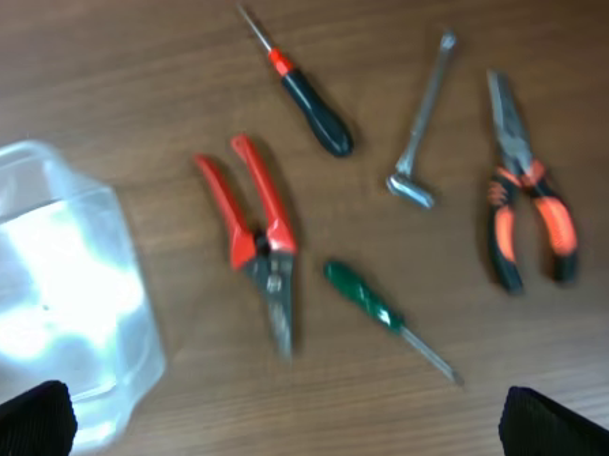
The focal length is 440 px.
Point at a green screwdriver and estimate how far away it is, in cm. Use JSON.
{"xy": [349, 283], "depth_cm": 32.4}
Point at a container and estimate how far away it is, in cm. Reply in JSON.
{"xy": [4, 306], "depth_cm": 36.2}
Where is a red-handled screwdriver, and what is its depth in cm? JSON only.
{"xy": [327, 127], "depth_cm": 32.6}
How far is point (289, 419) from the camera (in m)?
0.341
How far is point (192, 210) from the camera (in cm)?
35.1
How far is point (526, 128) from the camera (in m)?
0.332
